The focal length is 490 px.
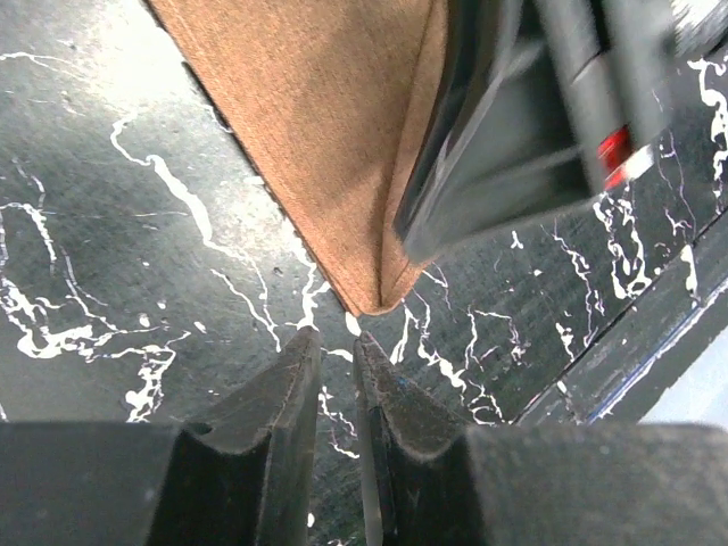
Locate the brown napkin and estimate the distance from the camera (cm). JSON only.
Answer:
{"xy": [323, 125], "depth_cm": 25.9}

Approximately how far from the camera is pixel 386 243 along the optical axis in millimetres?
286

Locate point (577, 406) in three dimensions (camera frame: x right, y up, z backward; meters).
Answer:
(0.185, -0.116, -0.432)

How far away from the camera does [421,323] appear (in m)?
0.328

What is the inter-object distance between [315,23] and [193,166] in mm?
93

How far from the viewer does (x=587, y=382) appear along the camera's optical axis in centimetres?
42.9

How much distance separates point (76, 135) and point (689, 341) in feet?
1.759

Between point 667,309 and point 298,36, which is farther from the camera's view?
point 667,309

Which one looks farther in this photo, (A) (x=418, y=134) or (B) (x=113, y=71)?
(A) (x=418, y=134)

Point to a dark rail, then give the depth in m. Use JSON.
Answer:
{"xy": [664, 330], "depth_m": 0.462}

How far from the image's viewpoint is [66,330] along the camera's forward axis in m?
0.229

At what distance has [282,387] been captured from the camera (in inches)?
3.74

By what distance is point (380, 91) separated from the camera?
0.879 feet

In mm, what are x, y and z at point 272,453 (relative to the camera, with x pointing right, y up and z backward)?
(-12, -24, -65)

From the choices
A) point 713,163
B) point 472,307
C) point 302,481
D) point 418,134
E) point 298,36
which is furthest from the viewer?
point 713,163

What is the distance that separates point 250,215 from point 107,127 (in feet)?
0.255

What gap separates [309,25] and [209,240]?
0.388 ft

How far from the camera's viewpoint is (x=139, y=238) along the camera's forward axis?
0.766 ft

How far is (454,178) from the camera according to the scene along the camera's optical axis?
19.1 centimetres
